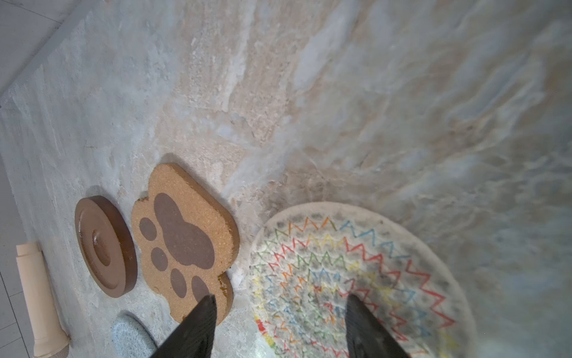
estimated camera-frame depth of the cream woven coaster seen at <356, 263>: 91 mm
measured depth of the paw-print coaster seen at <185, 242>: 149 mm
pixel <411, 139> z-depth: 77 mm
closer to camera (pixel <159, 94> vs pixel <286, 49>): pixel <286, 49>
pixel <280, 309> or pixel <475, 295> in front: pixel <475, 295>
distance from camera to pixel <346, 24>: 80 mm
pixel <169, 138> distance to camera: 145 mm
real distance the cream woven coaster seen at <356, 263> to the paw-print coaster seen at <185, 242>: 119 mm
